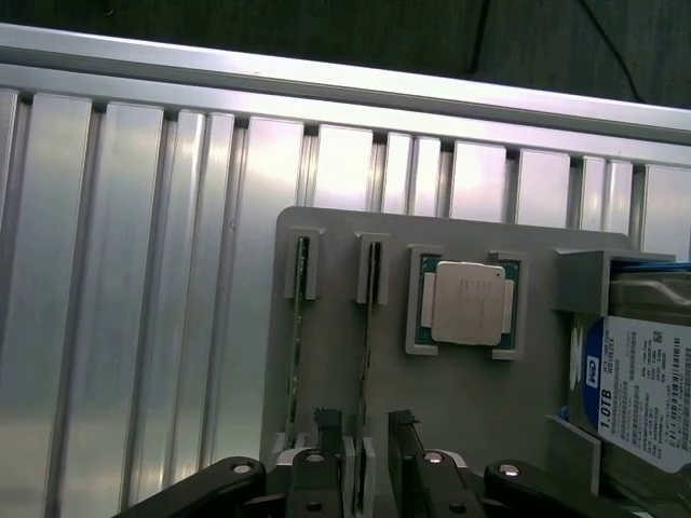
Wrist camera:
is the camera less than 20 inches away from the point at (445, 297) -> yes
Looking at this photo, what's the depth of the point at (626, 441) in inches? -> 7.4 inches
Camera distance of the point at (276, 134) in inches? -> 9.5 inches
Next, the distance between the grey holder at (476, 399) and the point at (445, 297). Measure in inches. -> 2.5 inches
From the camera's point of view, which is nearer: the point at (639, 384) or the point at (52, 209)? -> the point at (639, 384)
How far does the camera sit from the grey holder at (476, 399) in inches? -> 9.3 inches
Compute the depth of the point at (592, 218) in camera coordinates. Measure in inches. -> 9.9 inches
